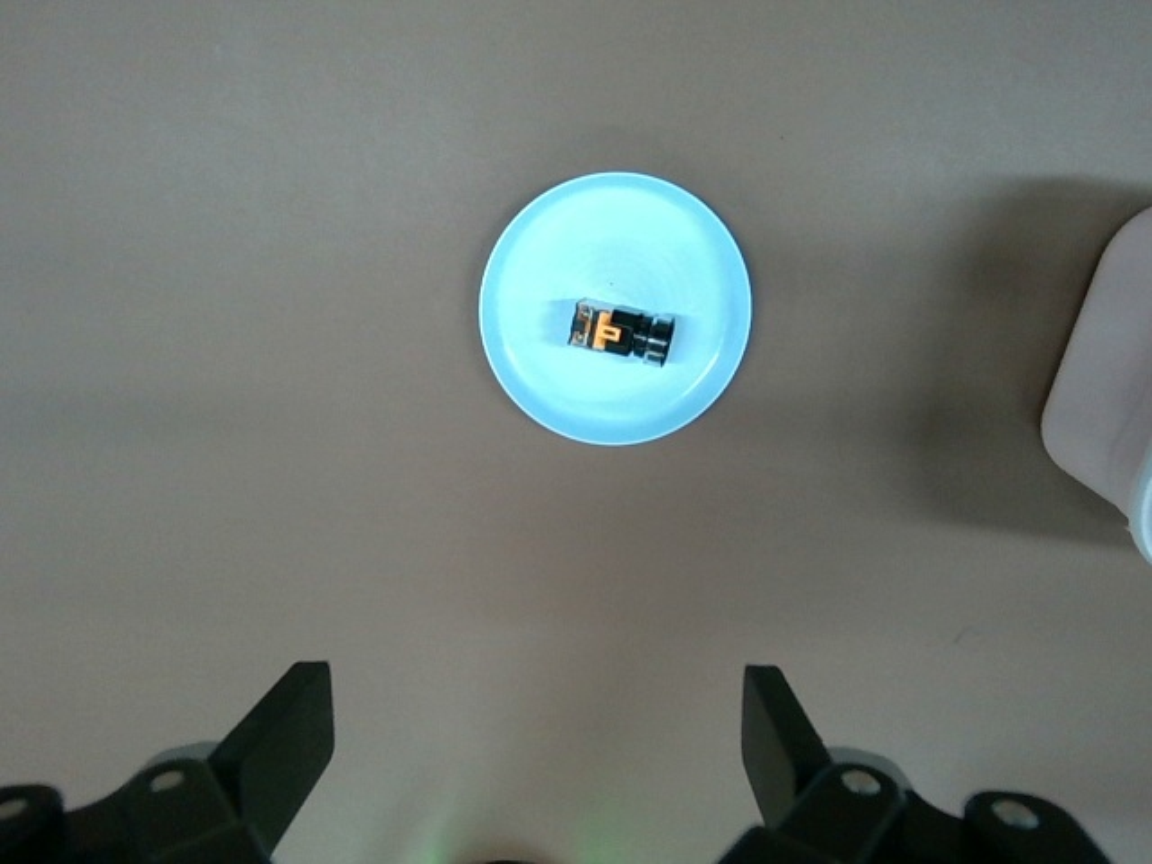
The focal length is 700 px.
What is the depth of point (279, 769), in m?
0.125
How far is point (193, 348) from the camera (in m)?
0.508
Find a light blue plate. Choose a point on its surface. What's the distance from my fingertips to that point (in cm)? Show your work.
Where the fingertips would meet: pixel (537, 703), depth ~ 16.4 cm
Light blue plate: pixel (634, 242), depth ~ 47.4 cm
Ahead = object depth - fingertip depth = 47.4 - 16.4 = 31.0 cm
Right of the fingertips ~ 4.6 cm
Down from the fingertips ~ -19.7 cm
Straight-line distance = sqrt(ahead**2 + right**2 + down**2) = sqrt(31.0**2 + 4.6**2 + (-19.7)**2) = 37.0 cm
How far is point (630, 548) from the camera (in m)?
0.554
